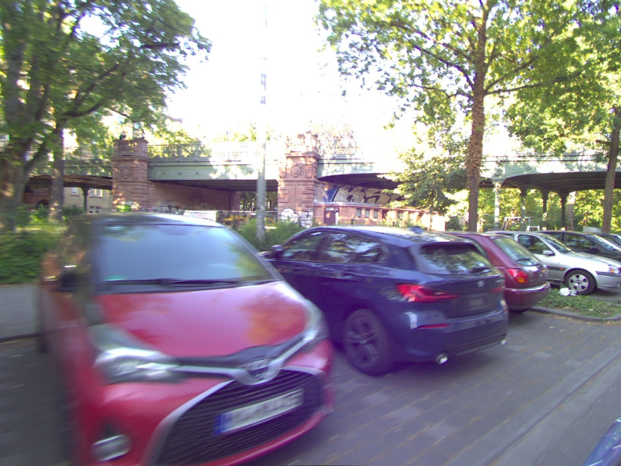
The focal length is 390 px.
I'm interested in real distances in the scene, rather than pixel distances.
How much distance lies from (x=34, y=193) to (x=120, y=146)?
26.4 meters

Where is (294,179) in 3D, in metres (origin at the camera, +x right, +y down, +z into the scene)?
(-1.15, -3.83, 28.68)

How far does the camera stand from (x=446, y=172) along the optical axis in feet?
59.3

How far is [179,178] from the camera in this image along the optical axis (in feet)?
107

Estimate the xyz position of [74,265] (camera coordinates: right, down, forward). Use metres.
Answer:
(-1.63, 0.22, 2.71)

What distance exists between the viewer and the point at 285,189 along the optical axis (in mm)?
28824

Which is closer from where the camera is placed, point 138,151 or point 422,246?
point 422,246

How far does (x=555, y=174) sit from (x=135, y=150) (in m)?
33.0

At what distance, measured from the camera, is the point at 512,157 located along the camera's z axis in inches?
1013

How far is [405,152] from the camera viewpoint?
19143mm

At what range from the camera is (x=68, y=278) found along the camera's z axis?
268 cm

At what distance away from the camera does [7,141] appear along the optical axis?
11.6 metres

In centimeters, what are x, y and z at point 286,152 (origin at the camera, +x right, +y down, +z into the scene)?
(-180, -571, 2854)

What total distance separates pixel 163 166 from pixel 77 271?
32.7 metres

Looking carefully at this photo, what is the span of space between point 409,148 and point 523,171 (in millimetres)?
11028

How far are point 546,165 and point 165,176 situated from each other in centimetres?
2903

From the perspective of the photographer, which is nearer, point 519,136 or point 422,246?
point 422,246

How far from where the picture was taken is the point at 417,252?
3.73 meters

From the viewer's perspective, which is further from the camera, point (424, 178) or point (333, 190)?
point (333, 190)

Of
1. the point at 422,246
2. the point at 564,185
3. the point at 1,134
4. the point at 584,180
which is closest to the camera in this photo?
the point at 422,246

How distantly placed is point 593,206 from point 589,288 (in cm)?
4042

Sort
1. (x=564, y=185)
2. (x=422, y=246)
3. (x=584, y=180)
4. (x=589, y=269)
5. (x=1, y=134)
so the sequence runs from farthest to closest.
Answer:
(x=564, y=185) > (x=584, y=180) > (x=1, y=134) > (x=589, y=269) > (x=422, y=246)

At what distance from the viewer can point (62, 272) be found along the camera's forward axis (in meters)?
2.74
